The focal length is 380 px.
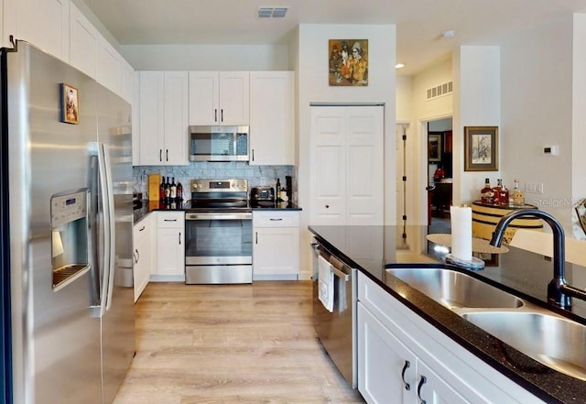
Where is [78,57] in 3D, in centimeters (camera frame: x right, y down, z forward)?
(-160, -108, 285)

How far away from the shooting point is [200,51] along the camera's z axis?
5.02 meters

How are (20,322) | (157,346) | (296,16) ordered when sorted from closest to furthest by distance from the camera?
(20,322), (157,346), (296,16)

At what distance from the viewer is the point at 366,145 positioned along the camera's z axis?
179 inches

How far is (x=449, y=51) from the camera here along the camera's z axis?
5.42 metres

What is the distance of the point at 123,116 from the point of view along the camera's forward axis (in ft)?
7.54

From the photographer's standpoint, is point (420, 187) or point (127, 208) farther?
point (420, 187)

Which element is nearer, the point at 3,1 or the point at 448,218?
the point at 3,1

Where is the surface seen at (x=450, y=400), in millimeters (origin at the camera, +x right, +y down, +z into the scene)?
(467, 591, 1138)

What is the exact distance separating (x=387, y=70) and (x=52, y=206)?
395cm

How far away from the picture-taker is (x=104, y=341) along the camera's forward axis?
77.2 inches

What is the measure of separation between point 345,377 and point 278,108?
331 centimetres

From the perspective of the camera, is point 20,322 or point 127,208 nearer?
point 20,322

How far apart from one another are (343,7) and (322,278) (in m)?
2.92

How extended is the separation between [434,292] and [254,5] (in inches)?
129

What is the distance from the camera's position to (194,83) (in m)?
4.61

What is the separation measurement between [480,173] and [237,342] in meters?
4.07

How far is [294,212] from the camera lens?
4.44 meters

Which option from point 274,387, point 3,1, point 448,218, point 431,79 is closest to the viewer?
point 3,1

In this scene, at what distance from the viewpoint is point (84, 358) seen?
1714 mm

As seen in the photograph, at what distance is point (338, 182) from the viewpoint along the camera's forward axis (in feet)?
15.0

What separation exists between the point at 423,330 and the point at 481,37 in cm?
476

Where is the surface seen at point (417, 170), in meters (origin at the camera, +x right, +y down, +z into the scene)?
(2.16, -0.54, 6.66)
